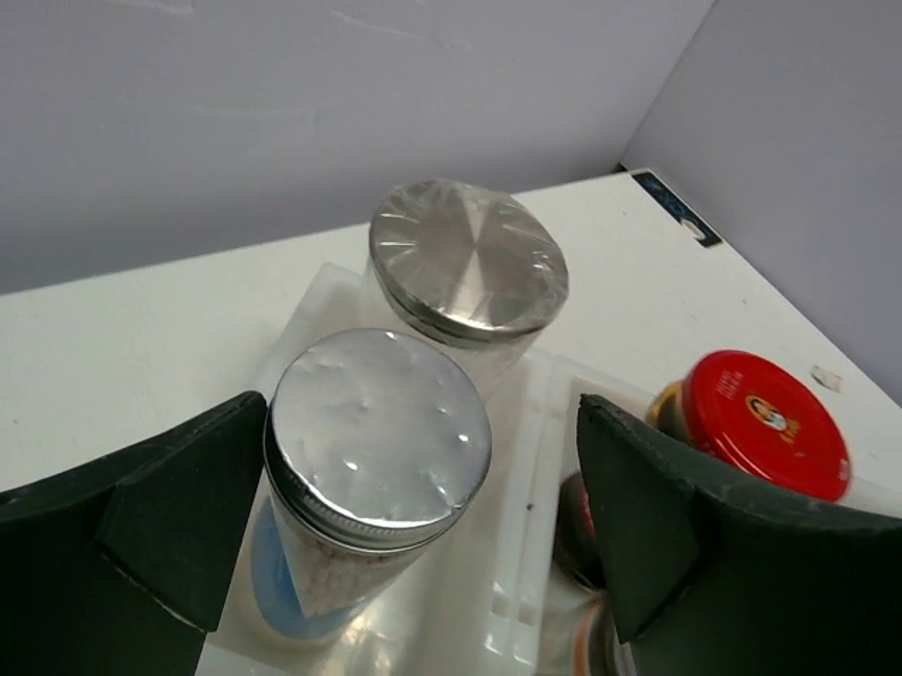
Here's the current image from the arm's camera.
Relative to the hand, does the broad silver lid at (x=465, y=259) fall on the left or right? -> right
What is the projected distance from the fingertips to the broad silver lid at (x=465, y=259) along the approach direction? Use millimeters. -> about 48 mm
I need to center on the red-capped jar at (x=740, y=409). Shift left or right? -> right
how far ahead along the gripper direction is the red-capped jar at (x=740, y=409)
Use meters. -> about 0.024 m
